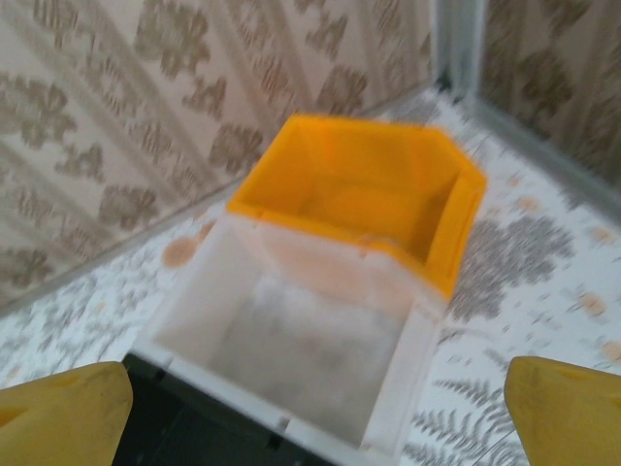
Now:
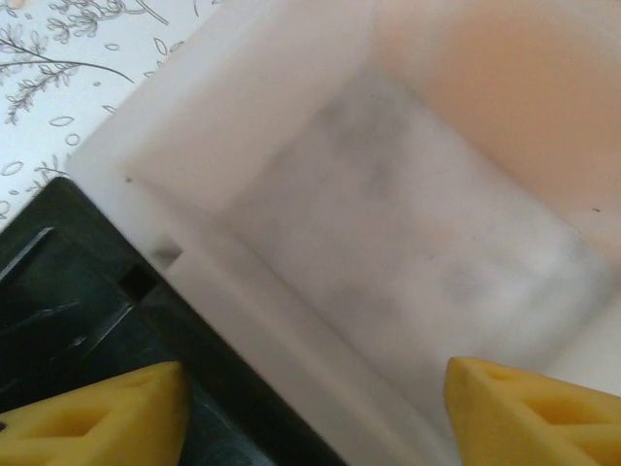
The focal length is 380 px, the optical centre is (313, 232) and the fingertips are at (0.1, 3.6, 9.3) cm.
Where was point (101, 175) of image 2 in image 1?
[145, 344]
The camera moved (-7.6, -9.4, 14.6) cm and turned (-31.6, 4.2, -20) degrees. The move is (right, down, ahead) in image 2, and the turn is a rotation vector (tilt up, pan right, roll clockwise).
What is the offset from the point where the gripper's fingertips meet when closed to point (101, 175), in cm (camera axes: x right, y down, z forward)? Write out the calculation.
In image 1: (145, 344)
Lens distortion: small
Corrected for the turn = (145, 344) rotated by (31.6, -4.2, 20) degrees = (111, 57)
Parallax in y = 57 - 175 = -118 px
Pixels from centre = 57 - 232 = -175 px
Depth = (focal length * move down - pixels from centre * move ahead) / parallax = (380 * (-9.4) - (-175) * 14.6) / (-118) = (-3572 - (-2555)) / (-118) = -1017 / (-118) = 8.6 cm
Right of the camera = (x - centre x) * depth / focal length = (101 - 313) * 8.6 / 380 = -4.8 cm
Down from the camera = (y - centre y) * depth / focal length = (175 - 232) * 8.6 / 380 = -1.3 cm
From the fingertips = (right, down, depth) - fingertips = (-4.8, -1.3, 8.6) - (0.1, 3.6, 9.3) = (-4.9, -4.9, -0.7) cm
Between the fingers? no
